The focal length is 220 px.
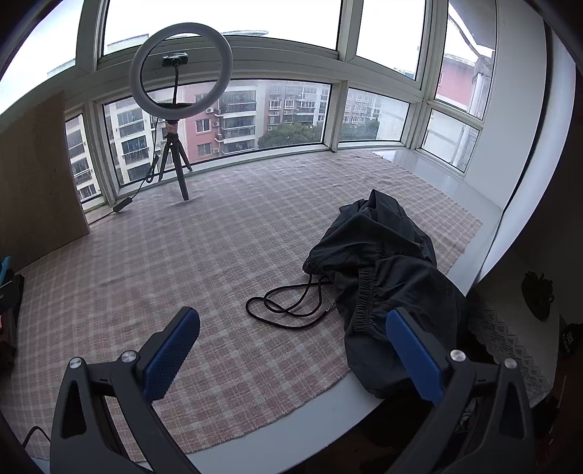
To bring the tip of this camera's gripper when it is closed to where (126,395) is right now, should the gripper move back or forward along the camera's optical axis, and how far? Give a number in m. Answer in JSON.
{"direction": "back", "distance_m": 0.088}

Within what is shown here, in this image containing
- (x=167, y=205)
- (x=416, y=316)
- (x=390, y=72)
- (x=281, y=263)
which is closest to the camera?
(x=416, y=316)

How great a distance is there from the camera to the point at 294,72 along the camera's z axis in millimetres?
578

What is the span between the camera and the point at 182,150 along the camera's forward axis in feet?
1.720

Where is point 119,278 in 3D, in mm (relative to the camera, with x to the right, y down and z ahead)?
(-332, 64, 336)

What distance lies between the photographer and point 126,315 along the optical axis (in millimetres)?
286

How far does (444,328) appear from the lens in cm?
24.6

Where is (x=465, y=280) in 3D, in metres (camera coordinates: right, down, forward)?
(0.393, 0.082, 0.388)

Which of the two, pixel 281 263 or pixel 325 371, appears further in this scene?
pixel 281 263

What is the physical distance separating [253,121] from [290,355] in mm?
721

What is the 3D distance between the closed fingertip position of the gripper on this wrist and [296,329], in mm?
198

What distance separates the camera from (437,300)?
0.267 m

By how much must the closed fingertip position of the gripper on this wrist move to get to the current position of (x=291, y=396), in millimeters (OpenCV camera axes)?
(-1, 153, 104)

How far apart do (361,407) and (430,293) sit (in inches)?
7.23

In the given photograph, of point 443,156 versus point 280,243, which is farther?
point 443,156

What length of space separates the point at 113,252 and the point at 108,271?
0.055 meters

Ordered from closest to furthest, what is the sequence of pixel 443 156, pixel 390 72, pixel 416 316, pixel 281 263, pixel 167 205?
pixel 416 316 < pixel 281 263 < pixel 167 205 < pixel 390 72 < pixel 443 156

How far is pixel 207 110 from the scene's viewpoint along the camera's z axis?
578 mm

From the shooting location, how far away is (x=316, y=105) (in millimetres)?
770

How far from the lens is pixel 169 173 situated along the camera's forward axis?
615 mm

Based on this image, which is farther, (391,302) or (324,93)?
(324,93)

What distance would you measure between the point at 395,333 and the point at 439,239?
1.715ft

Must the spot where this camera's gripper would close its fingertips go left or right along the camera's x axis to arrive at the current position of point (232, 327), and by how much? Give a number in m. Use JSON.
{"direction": "left", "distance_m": 0.086}

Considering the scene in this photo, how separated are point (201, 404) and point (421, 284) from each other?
1.102ft

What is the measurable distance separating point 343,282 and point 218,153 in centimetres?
62.3

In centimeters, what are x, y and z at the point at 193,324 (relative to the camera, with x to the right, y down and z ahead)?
(-4.7, 3.9, 9.7)

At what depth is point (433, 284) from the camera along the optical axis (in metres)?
0.274
